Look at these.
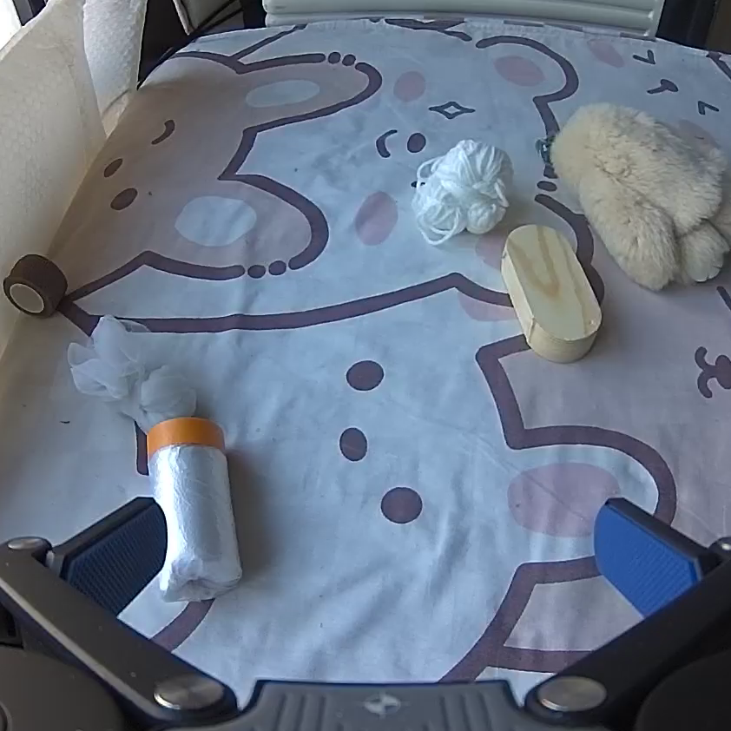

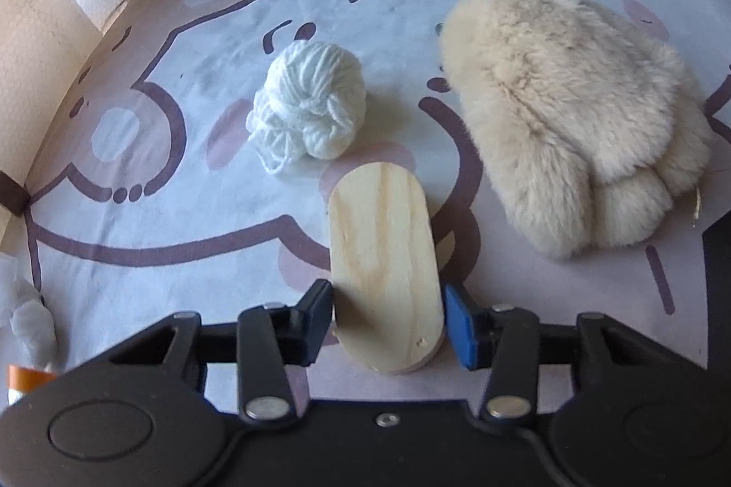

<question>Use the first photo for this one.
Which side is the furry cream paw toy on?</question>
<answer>right</answer>
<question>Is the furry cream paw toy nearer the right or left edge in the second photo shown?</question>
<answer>right</answer>
